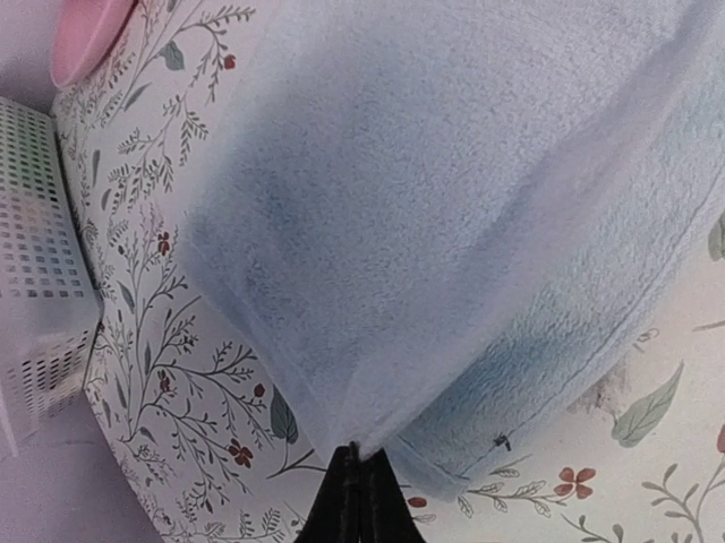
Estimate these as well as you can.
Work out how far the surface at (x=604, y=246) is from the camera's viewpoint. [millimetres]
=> Approx. 95 millimetres
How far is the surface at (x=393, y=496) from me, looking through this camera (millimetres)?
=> Approx. 68 millimetres
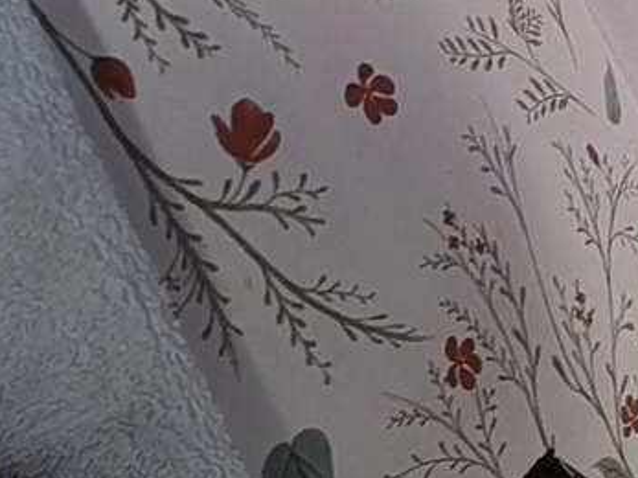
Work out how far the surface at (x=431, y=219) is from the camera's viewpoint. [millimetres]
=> Approx. 163 millimetres
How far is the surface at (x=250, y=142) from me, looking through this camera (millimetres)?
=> Approx. 138 millimetres
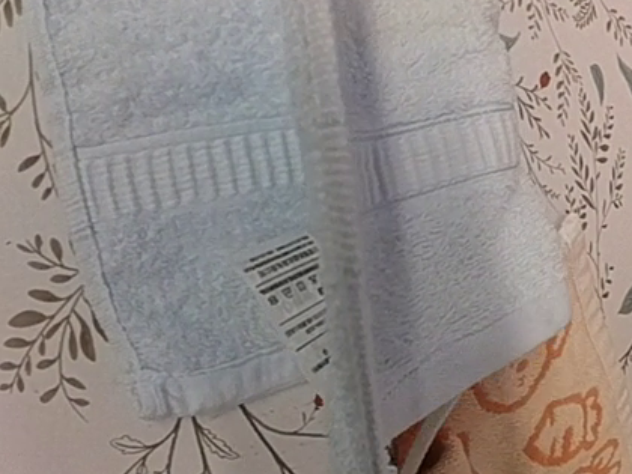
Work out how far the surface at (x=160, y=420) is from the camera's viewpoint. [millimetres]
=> Approx. 146 millimetres
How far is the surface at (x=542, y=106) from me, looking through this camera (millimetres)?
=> Approx. 217 millimetres
